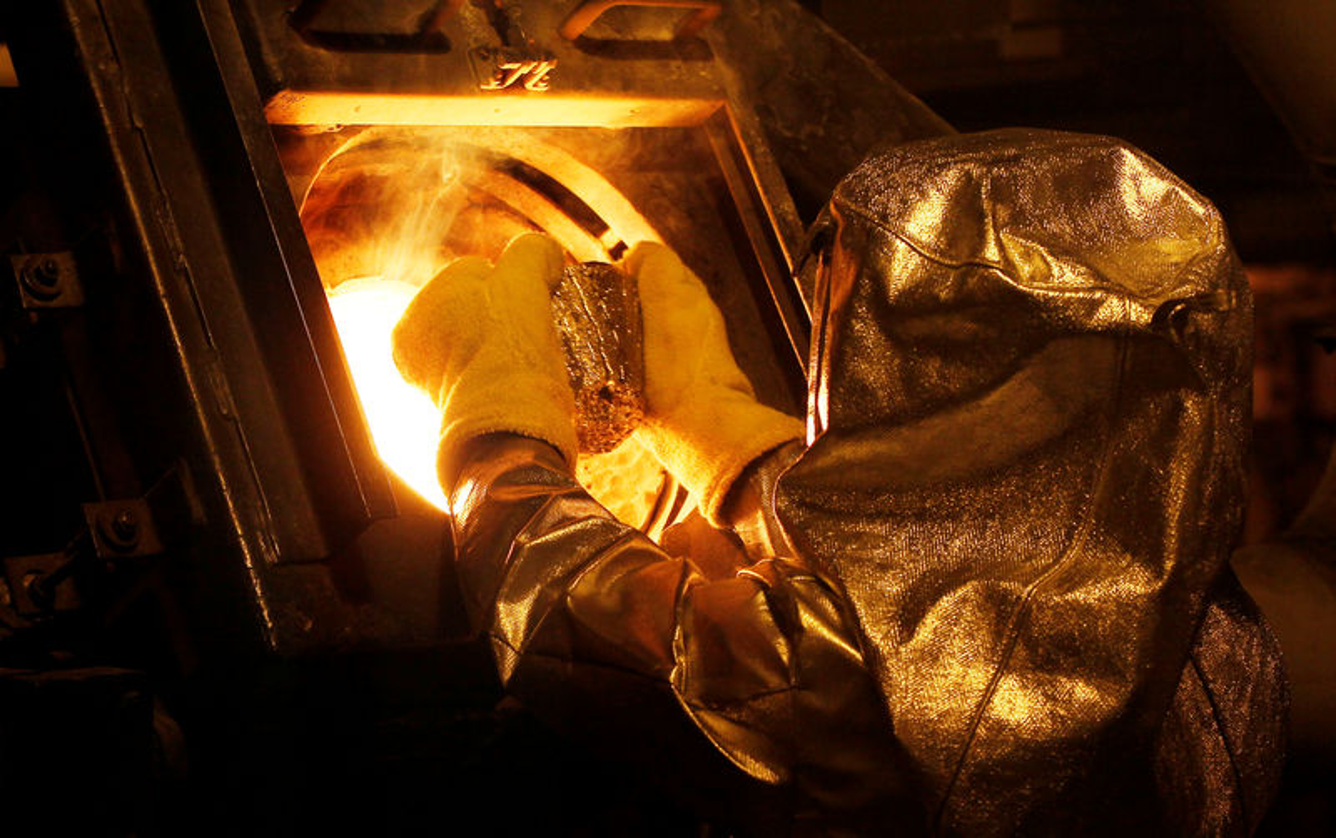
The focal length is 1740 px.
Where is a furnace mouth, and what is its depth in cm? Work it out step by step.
Pixel: (448, 221)
Edge pixels: (371, 131), (652, 535)
Apparent size = √((652 - 371)² + (535 - 131)²) = 492 px
Actual size ≈ 45.2 cm
Distance from the camera = focal length · actual size / apparent size = 1740 · 45.2 / 492 = 159.9 cm
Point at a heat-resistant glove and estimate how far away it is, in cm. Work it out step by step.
Pixel: (695, 386)
Edge pixels: (648, 242), (722, 523)
Apparent size = √((722 - 648)² + (523 - 242)²) = 291 px
Actual size ≈ 24.9 cm
Distance from the camera = focal length · actual size / apparent size = 1740 · 24.9 / 291 = 148.9 cm
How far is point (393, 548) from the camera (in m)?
1.349
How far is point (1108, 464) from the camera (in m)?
1.180
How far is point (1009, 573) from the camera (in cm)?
117.5
